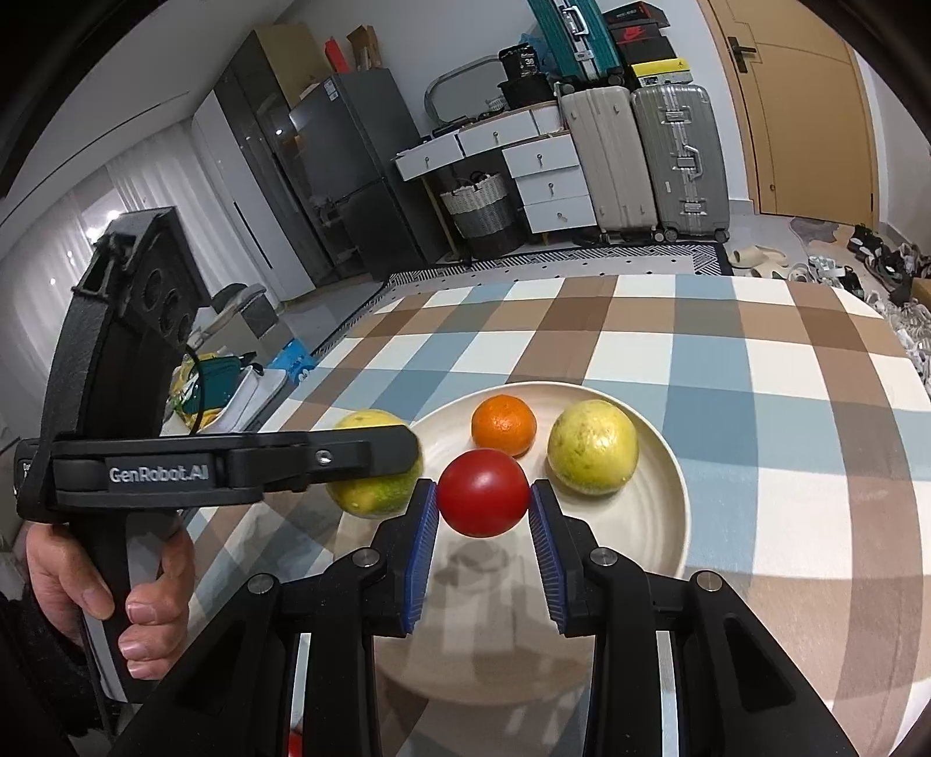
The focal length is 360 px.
Input: What's the grasp width for the red tomato located at (483,490)?
Output: 2.9 cm
Input: So how far away from us is the cream plate in this picture?
Output: 13.4 cm
